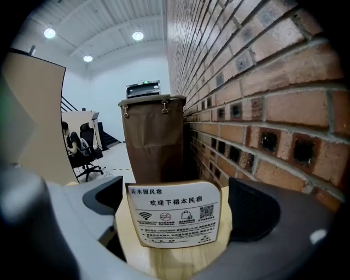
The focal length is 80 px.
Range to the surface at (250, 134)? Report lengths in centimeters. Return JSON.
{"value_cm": 15.3}
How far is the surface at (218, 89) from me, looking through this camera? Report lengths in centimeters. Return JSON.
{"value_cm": 25.2}
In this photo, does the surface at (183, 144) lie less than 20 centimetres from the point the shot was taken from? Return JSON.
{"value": false}
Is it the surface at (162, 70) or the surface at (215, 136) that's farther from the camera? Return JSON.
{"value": "surface at (162, 70)"}
